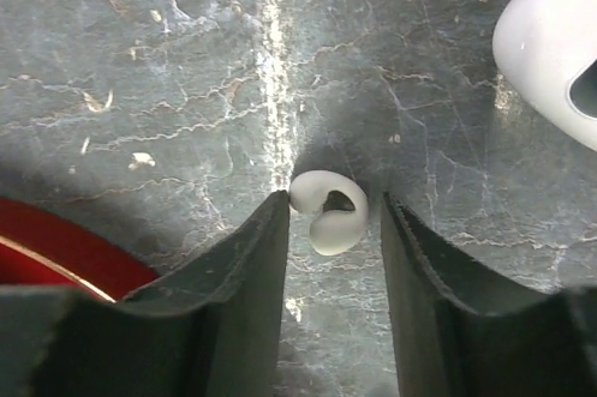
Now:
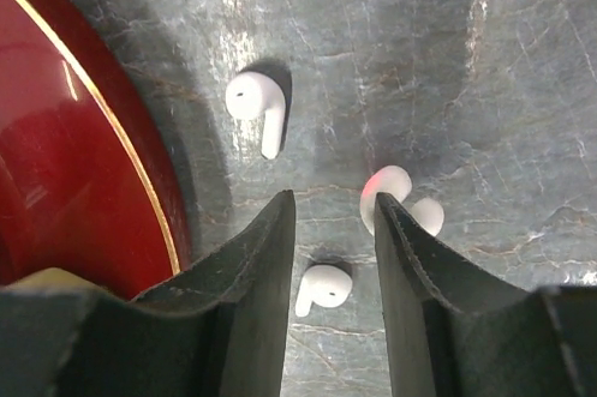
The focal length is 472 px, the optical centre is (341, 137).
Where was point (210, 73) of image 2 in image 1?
out of view
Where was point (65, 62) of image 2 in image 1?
hidden
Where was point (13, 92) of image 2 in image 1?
hidden
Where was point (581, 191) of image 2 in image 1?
out of view
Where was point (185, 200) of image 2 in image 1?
out of view
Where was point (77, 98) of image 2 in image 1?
out of view
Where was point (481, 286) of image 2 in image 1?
on the gripper
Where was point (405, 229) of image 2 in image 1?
on the gripper
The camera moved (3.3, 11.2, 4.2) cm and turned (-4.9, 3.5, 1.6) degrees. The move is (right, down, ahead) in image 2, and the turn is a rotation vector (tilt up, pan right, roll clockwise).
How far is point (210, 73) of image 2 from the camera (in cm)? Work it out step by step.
Match in image 1: out of view, so can't triangulate
Depth: about 15.5 cm
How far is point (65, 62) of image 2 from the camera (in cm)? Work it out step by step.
Match in image 1: hidden, so can't triangulate
Depth: about 15.7 cm
